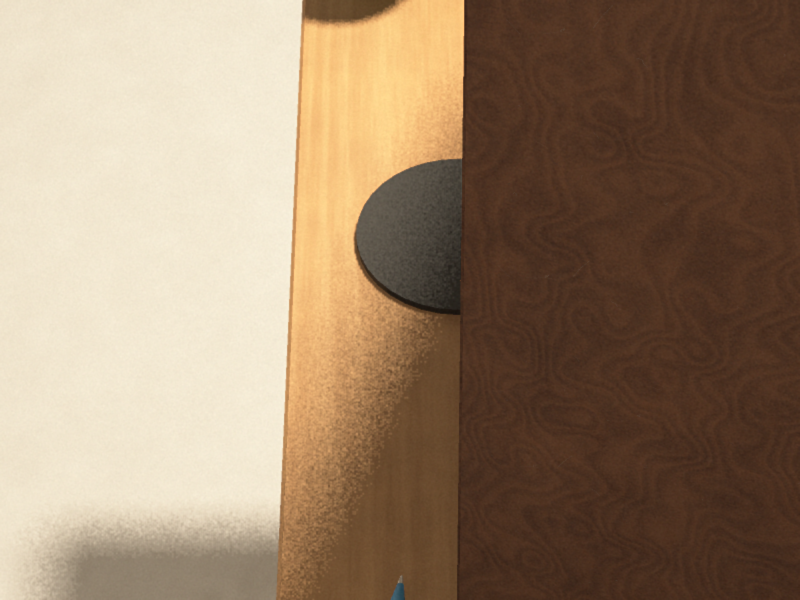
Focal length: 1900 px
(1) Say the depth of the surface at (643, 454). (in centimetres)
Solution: 66.8
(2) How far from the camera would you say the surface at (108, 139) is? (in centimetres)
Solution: 190.8
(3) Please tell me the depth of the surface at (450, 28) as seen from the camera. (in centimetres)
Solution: 103.9
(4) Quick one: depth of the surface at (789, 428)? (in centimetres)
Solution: 62.9
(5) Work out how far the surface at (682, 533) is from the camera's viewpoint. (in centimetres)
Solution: 69.5
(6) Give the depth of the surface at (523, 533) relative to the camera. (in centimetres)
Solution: 73.3
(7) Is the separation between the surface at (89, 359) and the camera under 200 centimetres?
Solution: yes
